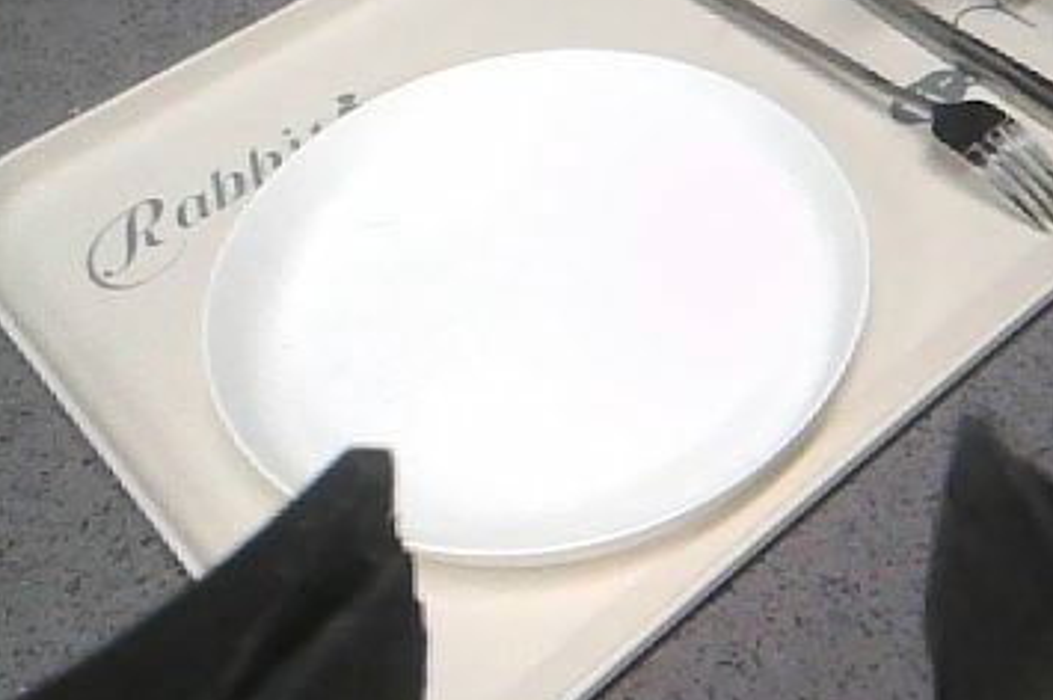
**Question:** The plate less wide than 300 millimeters?
**Answer:** yes

**Question:** If I drew a straight line from the tray at (90, 330) to the plate at (535, 301), how long would it be (mm)?
**Answer:** around 129 millimeters

**Question:** Estimate the camera's range to the plate. In mm, please.
**Answer:** around 413 millimeters

**Question:** Tell me the distance from the viewpoint to the tray. In mm, please.
**Answer:** around 421 millimeters

